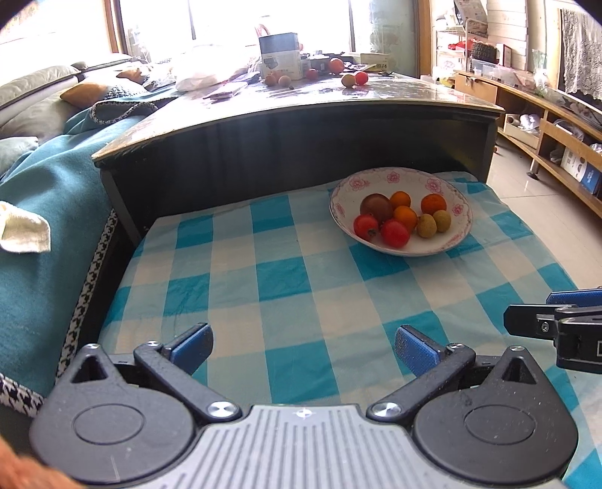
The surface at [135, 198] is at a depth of 37.0 cm.
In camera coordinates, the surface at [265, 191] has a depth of 40.1 cm.
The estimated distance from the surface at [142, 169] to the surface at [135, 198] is 5.5 cm.
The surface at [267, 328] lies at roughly 26.4 cm from the camera.
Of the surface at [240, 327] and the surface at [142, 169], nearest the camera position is the surface at [240, 327].
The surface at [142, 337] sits 25.7 cm from the camera.
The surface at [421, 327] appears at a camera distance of 24.4 cm.
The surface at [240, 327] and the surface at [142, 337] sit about 11.2 cm from each other.
